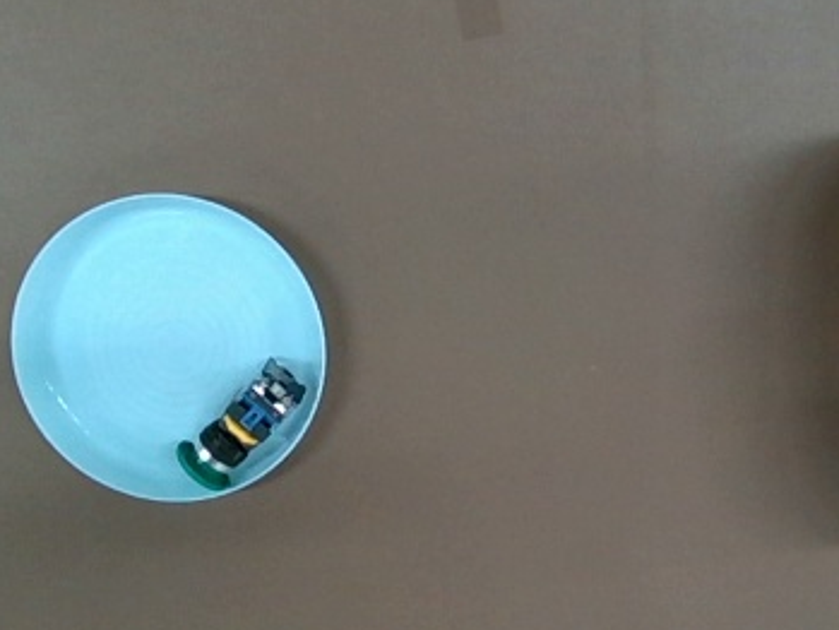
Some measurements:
| the plate depth value (centimetres) | 55.9 |
| object width the plate (centimetres) | 18.6 |
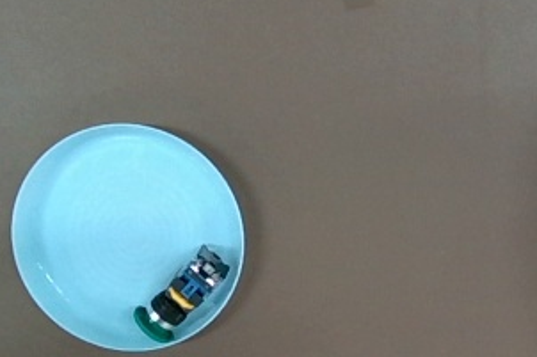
| the plate depth value (centimetres) | 55.9 |
